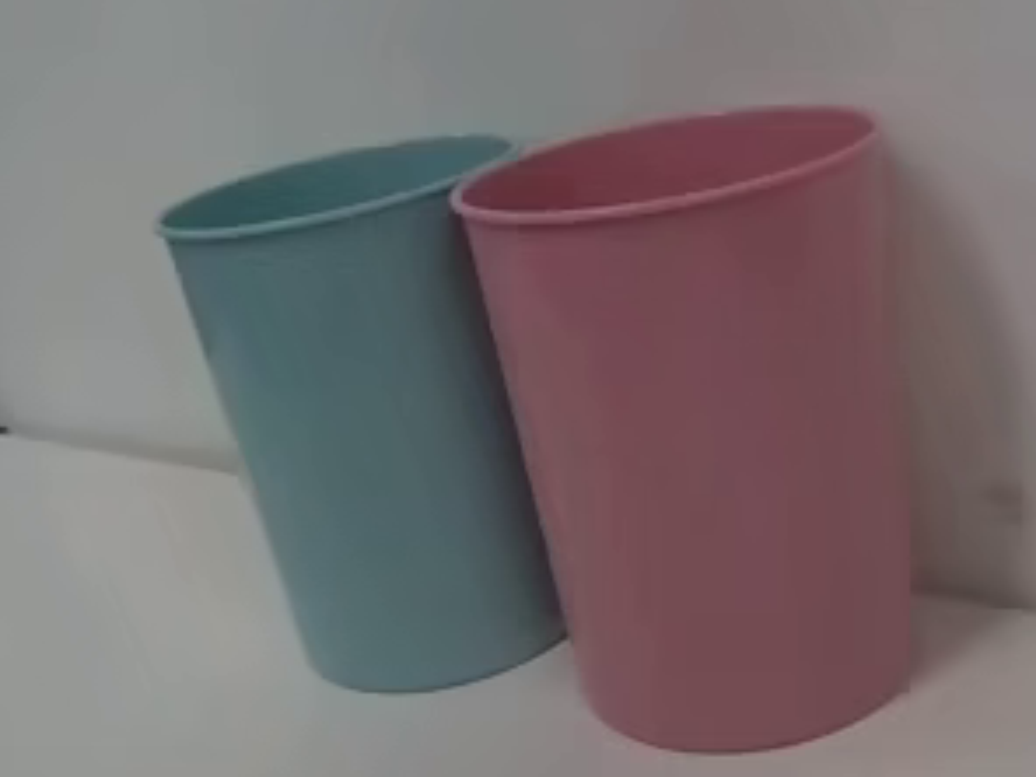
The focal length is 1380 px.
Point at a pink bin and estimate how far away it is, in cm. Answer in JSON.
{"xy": [701, 432], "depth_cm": 48.9}
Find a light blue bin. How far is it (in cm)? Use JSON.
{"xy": [369, 418], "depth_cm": 57.9}
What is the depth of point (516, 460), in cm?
61.3
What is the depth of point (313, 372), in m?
0.572
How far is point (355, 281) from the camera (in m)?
0.552
